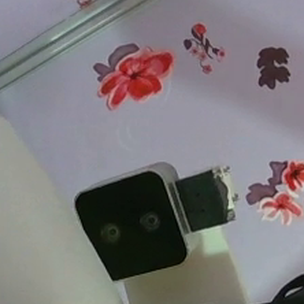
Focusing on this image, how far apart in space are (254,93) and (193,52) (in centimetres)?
10.3

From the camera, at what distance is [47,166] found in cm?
81.5

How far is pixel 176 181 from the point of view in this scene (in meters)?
0.221

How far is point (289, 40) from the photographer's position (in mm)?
763

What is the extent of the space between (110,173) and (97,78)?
140 millimetres

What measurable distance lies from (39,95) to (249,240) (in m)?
0.380

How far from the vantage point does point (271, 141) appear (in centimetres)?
75.9

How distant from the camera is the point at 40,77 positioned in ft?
2.704

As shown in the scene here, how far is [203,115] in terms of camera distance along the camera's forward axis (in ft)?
2.551

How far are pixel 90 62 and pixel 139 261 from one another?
0.625 m

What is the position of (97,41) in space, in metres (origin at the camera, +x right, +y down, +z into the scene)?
(-0.081, -0.160, 0.811)

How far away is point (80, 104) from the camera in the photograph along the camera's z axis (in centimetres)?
81.1

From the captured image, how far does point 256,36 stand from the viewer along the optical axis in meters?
0.771

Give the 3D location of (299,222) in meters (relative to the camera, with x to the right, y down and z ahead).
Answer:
(0.201, 0.098, 0.744)

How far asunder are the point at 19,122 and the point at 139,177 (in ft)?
2.116

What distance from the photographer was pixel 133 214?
0.710ft

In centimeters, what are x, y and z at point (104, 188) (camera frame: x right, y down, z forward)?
(-1.9, 1.5, 21.9)

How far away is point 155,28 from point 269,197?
290mm
